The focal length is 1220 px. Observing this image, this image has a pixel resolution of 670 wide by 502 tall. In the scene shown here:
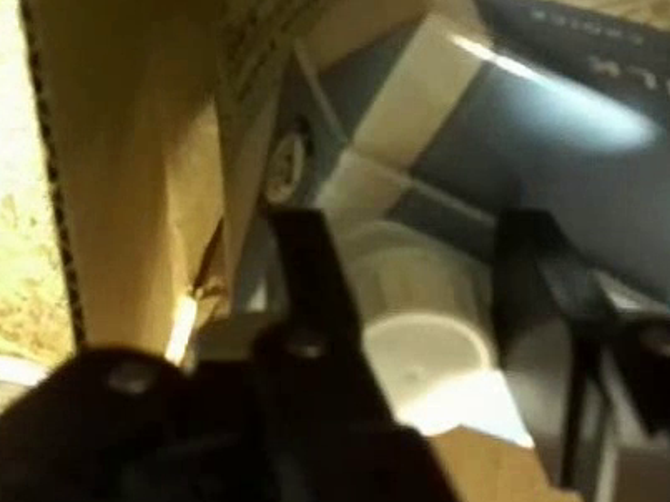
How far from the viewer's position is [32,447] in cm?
10.9

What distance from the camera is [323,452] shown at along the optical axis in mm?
104

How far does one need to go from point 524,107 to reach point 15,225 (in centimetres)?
43.3

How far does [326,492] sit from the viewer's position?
3.87 inches

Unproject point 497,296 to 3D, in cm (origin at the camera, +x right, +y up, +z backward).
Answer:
(2.2, -0.6, -17.1)

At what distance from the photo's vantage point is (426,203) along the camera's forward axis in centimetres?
18.3

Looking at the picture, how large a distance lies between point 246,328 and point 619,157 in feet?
0.226

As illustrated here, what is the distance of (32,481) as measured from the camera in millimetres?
103

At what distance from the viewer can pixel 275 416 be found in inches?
4.47

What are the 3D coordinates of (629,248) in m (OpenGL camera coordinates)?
(0.042, 0.001, -0.185)

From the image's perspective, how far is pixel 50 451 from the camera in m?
0.109

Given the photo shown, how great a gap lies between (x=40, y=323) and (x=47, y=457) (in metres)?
0.512

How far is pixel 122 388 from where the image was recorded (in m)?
0.119

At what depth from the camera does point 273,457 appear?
0.104 meters

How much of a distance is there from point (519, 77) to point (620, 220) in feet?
0.084

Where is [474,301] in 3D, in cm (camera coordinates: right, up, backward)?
(1.9, -0.7, -17.1)
